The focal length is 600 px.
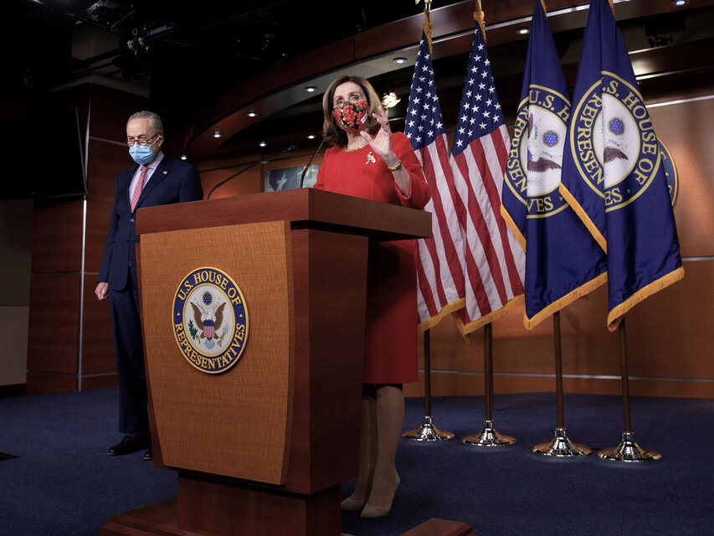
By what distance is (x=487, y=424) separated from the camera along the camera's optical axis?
320cm

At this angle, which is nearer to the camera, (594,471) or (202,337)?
(202,337)

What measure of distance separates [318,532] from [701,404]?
3.98 metres

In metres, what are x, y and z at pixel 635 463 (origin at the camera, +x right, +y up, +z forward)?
(1.25, -0.87, 2.63)

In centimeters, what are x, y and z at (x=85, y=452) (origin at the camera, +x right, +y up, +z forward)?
(-136, -92, 303)

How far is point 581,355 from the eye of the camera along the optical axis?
5.06 meters

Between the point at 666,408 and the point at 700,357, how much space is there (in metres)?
0.78

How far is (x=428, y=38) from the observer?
376 cm

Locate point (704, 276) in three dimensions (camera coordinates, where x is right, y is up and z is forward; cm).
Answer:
(280, -7, 473)

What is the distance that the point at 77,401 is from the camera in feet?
16.7

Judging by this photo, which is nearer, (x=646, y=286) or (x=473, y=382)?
(x=646, y=286)

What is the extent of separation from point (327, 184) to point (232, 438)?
2.92 ft

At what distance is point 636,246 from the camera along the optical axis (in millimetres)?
2756

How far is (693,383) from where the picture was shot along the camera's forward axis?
4690mm

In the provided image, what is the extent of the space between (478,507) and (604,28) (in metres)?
2.34

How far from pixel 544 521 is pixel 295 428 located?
99 cm

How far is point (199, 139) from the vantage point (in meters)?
6.59

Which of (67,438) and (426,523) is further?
(67,438)

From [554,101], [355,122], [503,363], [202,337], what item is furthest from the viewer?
[503,363]

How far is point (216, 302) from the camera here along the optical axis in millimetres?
1415

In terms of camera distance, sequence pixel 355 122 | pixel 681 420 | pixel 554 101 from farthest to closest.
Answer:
pixel 681 420 → pixel 554 101 → pixel 355 122

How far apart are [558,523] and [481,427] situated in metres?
1.88

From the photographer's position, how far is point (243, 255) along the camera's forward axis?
4.50 ft
